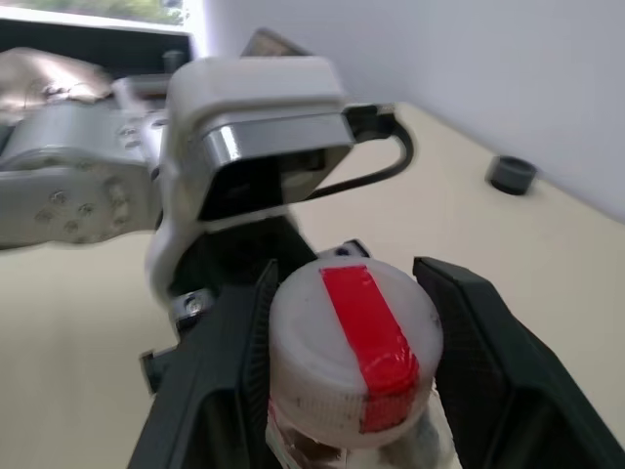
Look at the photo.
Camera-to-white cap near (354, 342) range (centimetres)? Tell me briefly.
7.5 centimetres, roughly.
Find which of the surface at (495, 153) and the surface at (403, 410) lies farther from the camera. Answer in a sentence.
The surface at (495, 153) is farther.
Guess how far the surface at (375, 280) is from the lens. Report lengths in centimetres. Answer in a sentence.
Its depth is about 8.8 centimetres.
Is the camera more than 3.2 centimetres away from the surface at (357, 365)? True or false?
True
